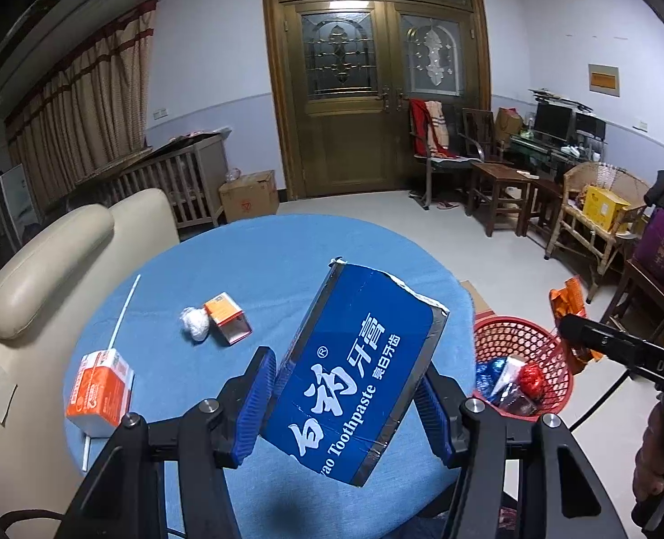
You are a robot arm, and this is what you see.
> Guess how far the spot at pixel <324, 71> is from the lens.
6.9 feet, roughly.
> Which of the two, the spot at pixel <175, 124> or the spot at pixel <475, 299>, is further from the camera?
That would be the spot at pixel <175, 124>.
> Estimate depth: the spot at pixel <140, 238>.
Looks like 2.5 feet.
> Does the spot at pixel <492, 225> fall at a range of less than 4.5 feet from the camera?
No.
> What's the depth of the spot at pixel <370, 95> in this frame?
Roughly 7.3 feet from the viewpoint.
